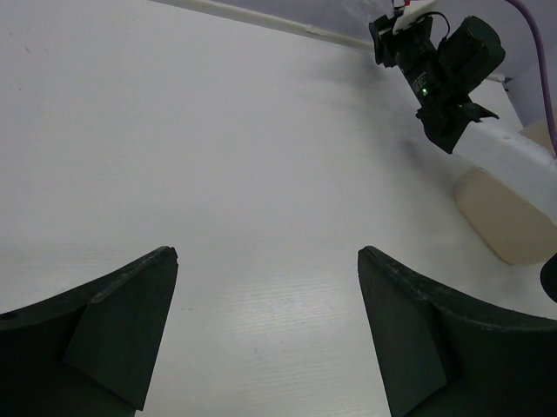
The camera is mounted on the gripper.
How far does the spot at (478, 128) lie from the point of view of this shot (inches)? 17.4 in.
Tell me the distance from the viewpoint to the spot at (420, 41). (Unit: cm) 49.5 cm.
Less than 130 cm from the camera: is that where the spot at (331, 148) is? Yes.
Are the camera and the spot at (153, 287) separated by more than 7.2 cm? Yes.
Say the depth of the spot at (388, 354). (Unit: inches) 4.3 in.
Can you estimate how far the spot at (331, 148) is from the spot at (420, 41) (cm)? 20.2 cm.
